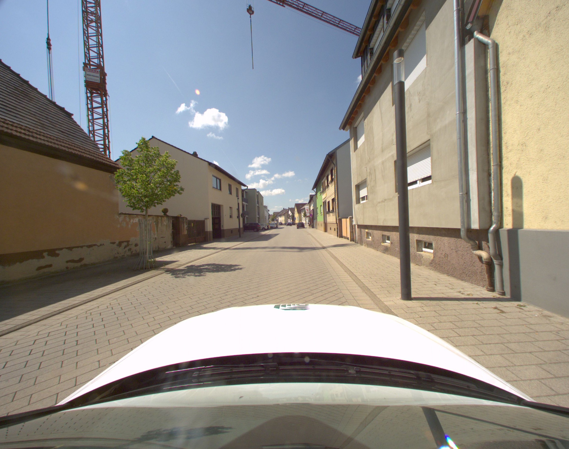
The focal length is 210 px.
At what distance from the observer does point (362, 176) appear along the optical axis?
10752 millimetres

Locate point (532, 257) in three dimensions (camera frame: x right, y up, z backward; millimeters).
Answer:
(3692, -519, -3222)

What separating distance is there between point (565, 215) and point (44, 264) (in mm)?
12491

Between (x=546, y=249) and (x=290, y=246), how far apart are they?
34.2 ft

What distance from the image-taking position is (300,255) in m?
9.45

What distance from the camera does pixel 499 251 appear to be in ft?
12.3

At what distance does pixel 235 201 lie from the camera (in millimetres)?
27909

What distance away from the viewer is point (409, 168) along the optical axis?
6725 mm

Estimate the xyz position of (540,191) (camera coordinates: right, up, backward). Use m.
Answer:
(3.74, 0.46, -3.16)

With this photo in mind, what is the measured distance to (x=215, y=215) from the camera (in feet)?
73.1

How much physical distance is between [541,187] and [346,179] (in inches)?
607

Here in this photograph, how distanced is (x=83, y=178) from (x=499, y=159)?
12648 millimetres

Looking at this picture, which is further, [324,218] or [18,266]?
[324,218]

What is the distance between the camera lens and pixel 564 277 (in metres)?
2.85

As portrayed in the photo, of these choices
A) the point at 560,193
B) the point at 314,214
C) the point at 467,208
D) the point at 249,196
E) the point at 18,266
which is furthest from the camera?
the point at 249,196

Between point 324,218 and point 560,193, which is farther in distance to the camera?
point 324,218

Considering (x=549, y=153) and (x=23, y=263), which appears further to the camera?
(x=23, y=263)

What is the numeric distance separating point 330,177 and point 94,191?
58.1ft

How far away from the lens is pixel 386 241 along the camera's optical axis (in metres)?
8.95

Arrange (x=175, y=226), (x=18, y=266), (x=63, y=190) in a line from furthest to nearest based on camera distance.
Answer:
(x=175, y=226) > (x=63, y=190) > (x=18, y=266)

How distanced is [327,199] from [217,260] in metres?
16.9

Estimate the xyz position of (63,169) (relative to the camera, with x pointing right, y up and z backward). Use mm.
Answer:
(-8082, 1920, -7653)

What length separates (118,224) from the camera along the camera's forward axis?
391 inches
